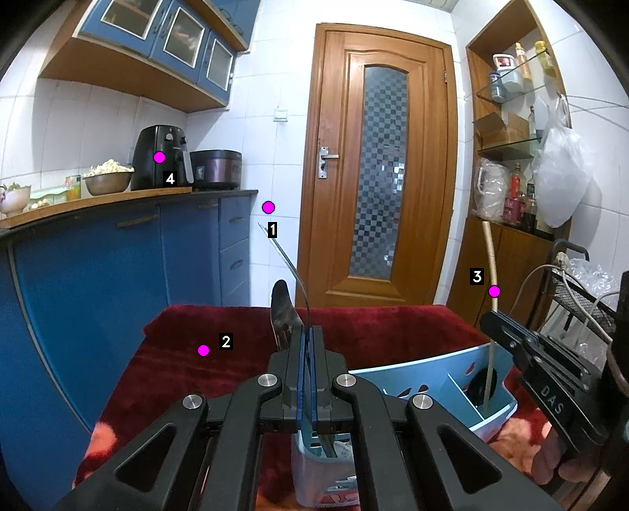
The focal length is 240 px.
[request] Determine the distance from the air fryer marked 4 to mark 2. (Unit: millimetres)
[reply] About 826 mm
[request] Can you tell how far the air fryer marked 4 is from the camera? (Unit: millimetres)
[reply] About 738 mm
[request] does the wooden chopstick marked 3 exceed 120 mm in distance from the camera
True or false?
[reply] True
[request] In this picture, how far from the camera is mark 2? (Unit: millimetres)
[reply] About 295 mm
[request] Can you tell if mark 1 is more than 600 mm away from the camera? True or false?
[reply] True
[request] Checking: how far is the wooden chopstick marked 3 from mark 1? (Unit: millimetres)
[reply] About 1299 mm
